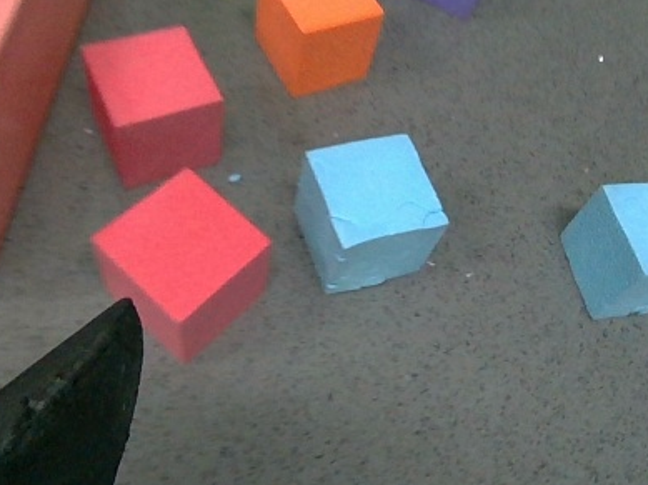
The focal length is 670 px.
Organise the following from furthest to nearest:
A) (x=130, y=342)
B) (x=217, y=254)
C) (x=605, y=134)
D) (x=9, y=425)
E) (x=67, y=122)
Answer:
(x=605, y=134), (x=67, y=122), (x=217, y=254), (x=130, y=342), (x=9, y=425)

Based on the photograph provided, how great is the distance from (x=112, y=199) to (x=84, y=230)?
0.082ft

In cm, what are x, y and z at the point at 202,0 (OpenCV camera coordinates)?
(-8.9, -17.7, 48.2)

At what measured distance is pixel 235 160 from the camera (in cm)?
41.2

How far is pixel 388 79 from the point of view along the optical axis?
473 mm

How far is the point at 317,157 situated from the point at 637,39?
14.31 inches

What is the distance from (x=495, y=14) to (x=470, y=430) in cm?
34.7

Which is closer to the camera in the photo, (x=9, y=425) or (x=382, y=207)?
(x=9, y=425)

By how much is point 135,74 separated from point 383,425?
0.227 metres

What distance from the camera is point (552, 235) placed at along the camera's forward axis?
16.70 inches

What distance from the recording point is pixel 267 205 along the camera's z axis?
0.399 m

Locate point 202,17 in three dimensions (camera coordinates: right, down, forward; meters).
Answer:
(-0.087, -0.162, 0.473)

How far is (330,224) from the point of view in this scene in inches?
13.23

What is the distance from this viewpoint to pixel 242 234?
0.319m

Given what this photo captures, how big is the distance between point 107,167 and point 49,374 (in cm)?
33.1

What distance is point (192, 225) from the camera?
0.317 m

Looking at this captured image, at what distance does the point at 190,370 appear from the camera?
34.2 centimetres

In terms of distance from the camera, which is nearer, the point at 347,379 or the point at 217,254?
the point at 217,254

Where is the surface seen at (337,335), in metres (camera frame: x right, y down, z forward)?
(0.008, 0.050, 0.365)

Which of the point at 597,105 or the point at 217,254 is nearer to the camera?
the point at 217,254

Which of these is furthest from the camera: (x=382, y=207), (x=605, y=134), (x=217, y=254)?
(x=605, y=134)

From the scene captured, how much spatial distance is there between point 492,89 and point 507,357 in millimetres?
212

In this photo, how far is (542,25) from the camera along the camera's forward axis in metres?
0.537
